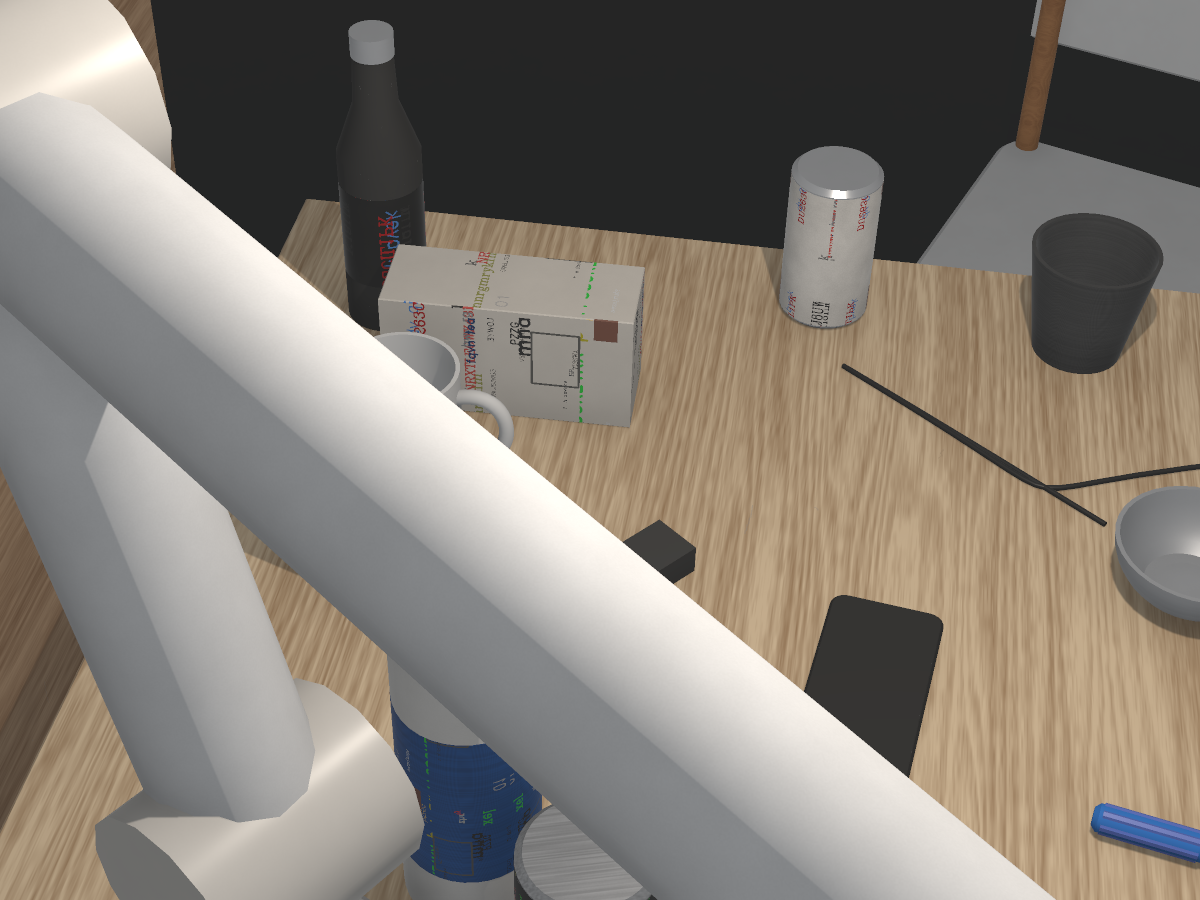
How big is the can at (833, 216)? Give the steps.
Physical span ≈ 13.4 cm
Edge pixels: (822, 328), (840, 146)
Span in pixels = √((840 - 822)² + (328 - 146)²) = 183 px
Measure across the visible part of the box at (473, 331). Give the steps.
Physical span ≈ 17.8 cm
Edge pixels: (380, 323), (641, 347)
Span in pixels = √((641 - 380)² + (347 - 323)²) = 262 px
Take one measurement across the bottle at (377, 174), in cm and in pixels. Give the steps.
Physical span ≈ 5.8 cm
Edge pixels: (338, 177), (422, 172)
Span in pixels = √((422 - 338)² + (177 - 172)²) = 84 px
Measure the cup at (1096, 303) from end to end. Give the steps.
Physical span ≈ 11.5 cm
Edge pixels: (1096, 372), (1098, 214)
Span in pixels = √((1098 - 1096)² + (372 - 214)²) = 158 px
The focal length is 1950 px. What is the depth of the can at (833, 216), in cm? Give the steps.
Depth = focal length · physical span / span in pixels = 1950 · 13.4 / 183 = 142.8 cm
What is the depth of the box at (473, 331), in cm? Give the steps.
Depth = focal length · physical span / span in pixels = 1950 · 17.8 / 262 = 132.5 cm
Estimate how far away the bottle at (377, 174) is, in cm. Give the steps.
Depth = focal length · physical span / span in pixels = 1950 · 5.8 / 84 = 134.6 cm
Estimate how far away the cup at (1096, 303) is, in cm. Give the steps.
Depth = focal length · physical span / span in pixels = 1950 · 11.5 / 158 = 141.9 cm
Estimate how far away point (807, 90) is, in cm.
341.2
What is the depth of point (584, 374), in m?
1.329
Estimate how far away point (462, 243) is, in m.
1.518
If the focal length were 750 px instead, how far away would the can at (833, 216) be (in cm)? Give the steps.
Depth = focal length · physical span / span in pixels = 750 · 13.4 / 183 = 54.9 cm
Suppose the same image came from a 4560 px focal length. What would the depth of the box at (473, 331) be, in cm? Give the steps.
Depth = focal length · physical span / span in pixels = 4560 · 17.8 / 262 = 309.8 cm
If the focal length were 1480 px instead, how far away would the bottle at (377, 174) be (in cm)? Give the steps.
Depth = focal length · physical span / span in pixels = 1480 · 5.8 / 84 = 102.2 cm
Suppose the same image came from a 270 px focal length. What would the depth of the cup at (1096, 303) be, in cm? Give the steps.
Depth = focal length · physical span / span in pixels = 270 · 11.5 / 158 = 19.7 cm
